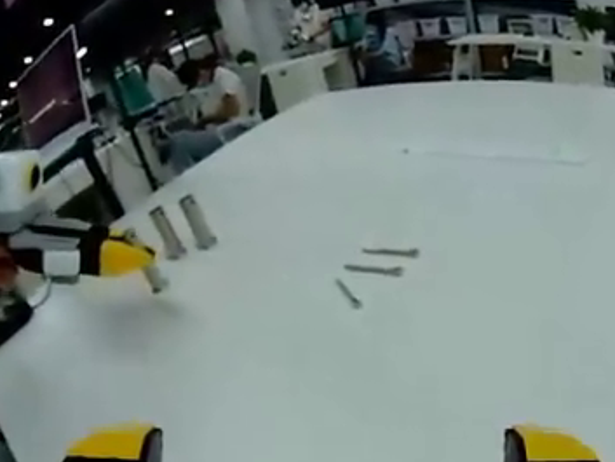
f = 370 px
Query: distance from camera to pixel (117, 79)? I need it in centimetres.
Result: ~167 cm
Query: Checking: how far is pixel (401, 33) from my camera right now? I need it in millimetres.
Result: ~4673 mm
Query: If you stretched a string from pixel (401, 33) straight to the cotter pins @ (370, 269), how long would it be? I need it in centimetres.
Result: ~539 cm
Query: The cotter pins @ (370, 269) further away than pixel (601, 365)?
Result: Yes
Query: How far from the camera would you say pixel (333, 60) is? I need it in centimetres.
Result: ~371 cm
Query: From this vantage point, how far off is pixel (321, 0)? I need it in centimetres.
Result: ~347 cm
